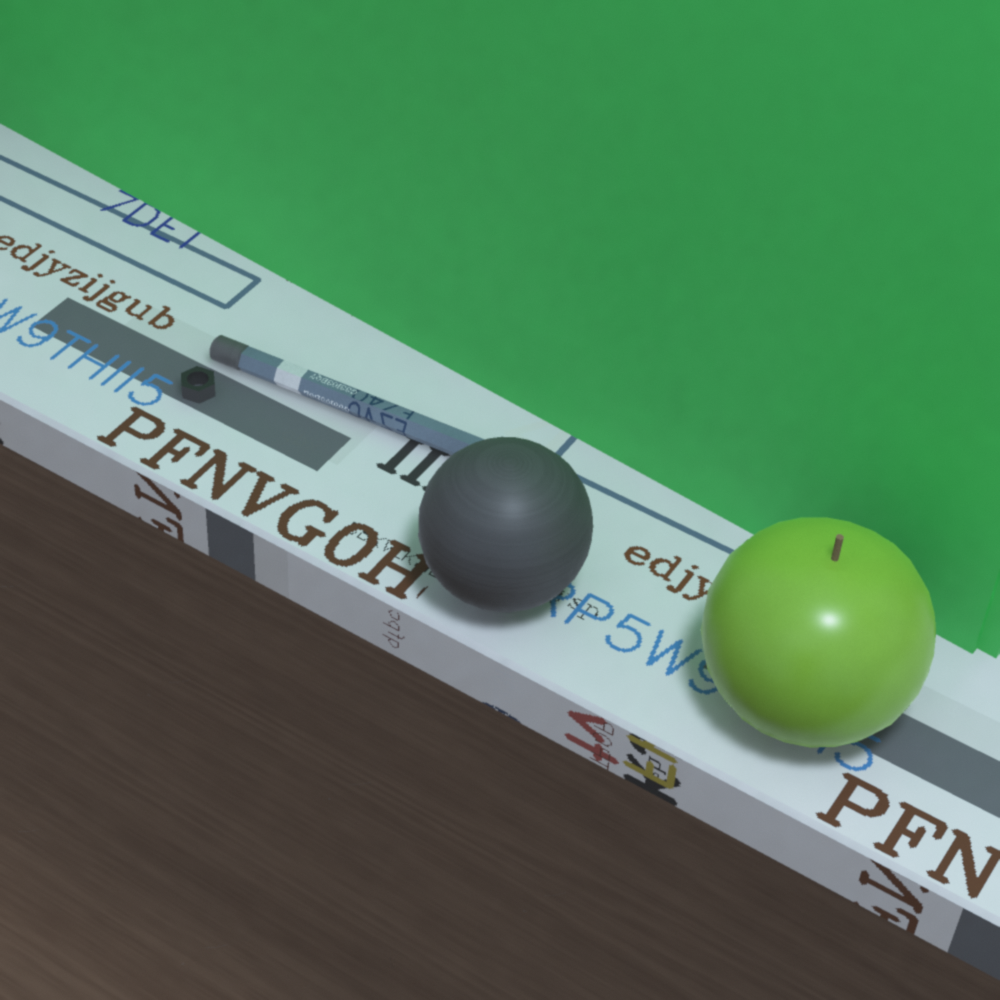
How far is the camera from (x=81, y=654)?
5.214 ft

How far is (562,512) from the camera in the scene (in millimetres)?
727

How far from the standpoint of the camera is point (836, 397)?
0.730 meters

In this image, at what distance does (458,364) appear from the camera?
0.847 meters

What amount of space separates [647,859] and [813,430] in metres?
0.789

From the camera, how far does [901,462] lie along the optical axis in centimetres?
72.8

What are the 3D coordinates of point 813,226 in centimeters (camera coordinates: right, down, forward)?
(10.2, -8.9, 69.3)

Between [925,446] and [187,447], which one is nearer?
[925,446]

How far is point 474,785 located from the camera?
1.522 m

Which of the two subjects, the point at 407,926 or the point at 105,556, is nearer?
the point at 407,926

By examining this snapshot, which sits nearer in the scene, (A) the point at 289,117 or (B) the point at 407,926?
(A) the point at 289,117

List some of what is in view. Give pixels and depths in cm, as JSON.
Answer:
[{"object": "pencil", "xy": [340, 395], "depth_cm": 82.5}, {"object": "nut", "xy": [198, 378], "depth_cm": 83.6}]

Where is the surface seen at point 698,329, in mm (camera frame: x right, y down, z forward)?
(70, -60, 752)

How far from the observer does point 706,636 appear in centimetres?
70.8

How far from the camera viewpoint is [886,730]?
0.733 meters

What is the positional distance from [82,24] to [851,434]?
36.5 centimetres

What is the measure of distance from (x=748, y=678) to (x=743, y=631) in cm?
1.5

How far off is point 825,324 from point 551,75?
126mm
